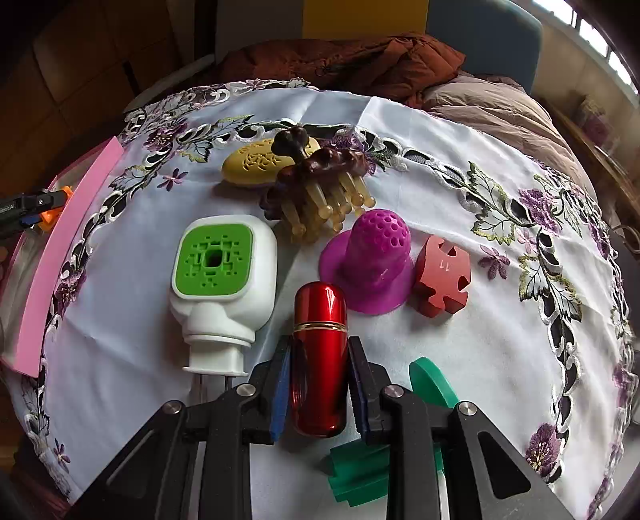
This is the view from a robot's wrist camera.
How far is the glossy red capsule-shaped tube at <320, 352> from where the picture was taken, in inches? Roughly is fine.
4

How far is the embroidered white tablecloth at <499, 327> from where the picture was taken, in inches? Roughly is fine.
5

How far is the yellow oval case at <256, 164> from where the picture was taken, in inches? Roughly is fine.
6

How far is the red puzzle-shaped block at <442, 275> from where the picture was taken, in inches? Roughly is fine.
5

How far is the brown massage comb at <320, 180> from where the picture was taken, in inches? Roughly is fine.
4

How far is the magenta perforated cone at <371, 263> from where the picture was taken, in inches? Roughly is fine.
4

